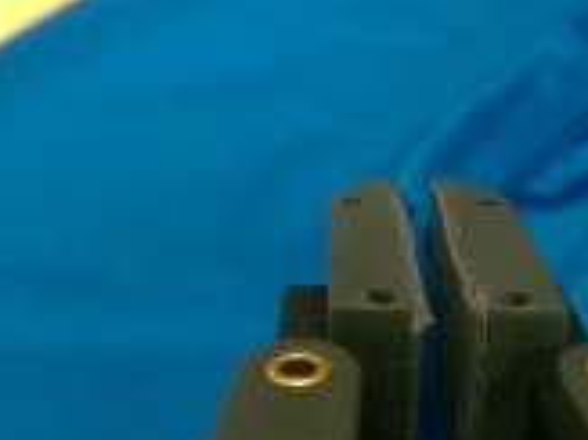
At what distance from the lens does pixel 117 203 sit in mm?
167

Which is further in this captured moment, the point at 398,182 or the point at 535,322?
the point at 398,182

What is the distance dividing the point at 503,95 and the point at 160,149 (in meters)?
0.080

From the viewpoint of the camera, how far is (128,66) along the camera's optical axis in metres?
0.192

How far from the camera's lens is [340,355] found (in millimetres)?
75

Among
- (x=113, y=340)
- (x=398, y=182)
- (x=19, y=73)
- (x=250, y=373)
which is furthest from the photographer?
(x=19, y=73)

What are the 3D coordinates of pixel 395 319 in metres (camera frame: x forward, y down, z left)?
(0.079, 0.010, -0.010)

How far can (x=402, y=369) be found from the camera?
0.264ft

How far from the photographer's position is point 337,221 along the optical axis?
10.0 centimetres

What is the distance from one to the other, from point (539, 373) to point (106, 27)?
0.515ft

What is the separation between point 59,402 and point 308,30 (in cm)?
11.1

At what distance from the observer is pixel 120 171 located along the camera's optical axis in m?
0.172

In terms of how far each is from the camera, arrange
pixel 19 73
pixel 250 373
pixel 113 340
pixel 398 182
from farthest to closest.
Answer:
1. pixel 19 73
2. pixel 398 182
3. pixel 113 340
4. pixel 250 373

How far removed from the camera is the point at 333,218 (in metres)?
0.103

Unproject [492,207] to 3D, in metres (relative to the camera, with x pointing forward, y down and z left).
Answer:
(0.102, -0.002, -0.026)

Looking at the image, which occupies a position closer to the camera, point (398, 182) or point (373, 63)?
point (398, 182)

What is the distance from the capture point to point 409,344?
0.080m

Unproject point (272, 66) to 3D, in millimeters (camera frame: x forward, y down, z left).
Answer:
(194, -38, 5)

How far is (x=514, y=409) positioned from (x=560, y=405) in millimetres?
12

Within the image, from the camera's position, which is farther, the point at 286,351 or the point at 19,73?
the point at 19,73

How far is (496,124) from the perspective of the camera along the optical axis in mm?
178

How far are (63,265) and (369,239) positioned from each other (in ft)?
0.275
